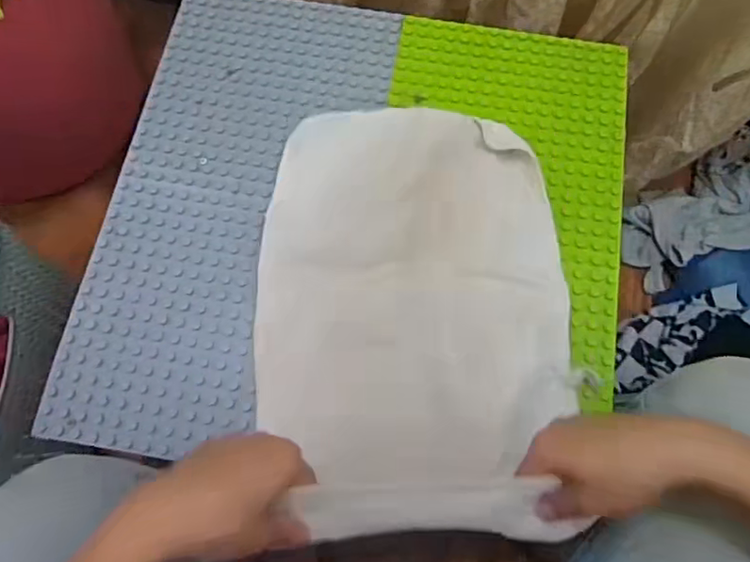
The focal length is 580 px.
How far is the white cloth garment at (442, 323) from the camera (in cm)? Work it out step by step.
Edges: (420, 107), (420, 528)
True size ~ 38.6 cm
Size in the image = 528 - 107 = 421 px
Distance = focal length * true size / size in the image = 580 * 38.6 / 421 = 53.2 cm
